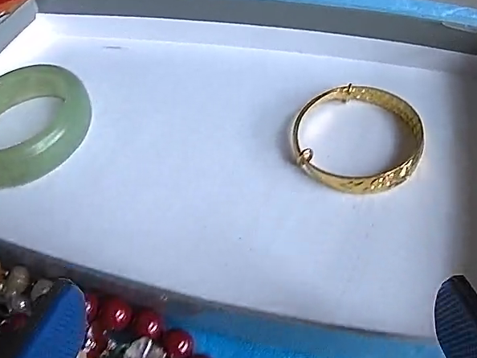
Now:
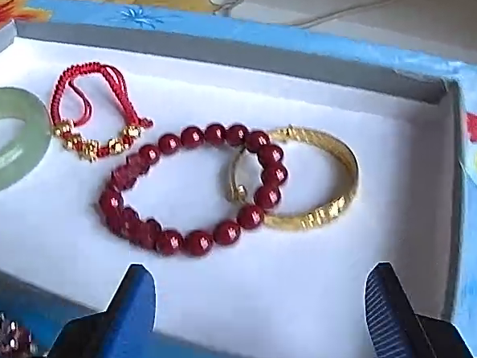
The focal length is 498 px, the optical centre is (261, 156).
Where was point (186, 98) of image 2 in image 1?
[229, 62]
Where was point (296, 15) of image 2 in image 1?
out of view
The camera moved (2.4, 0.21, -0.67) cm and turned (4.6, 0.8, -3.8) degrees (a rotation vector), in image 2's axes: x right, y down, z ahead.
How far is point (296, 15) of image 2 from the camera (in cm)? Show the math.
In image 1: out of view, so can't triangulate
Depth ~ 67.5 cm
